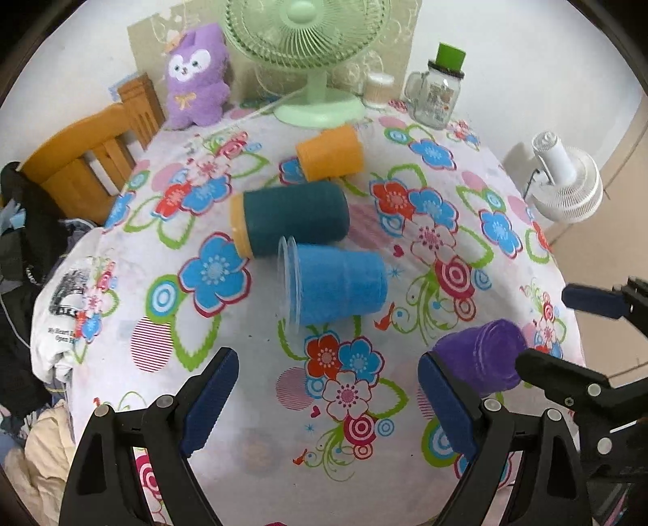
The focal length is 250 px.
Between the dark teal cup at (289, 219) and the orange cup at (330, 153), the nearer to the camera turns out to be the dark teal cup.
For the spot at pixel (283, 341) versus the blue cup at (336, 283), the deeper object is the spot at pixel (283, 341).
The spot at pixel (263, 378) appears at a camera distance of 0.20 m.
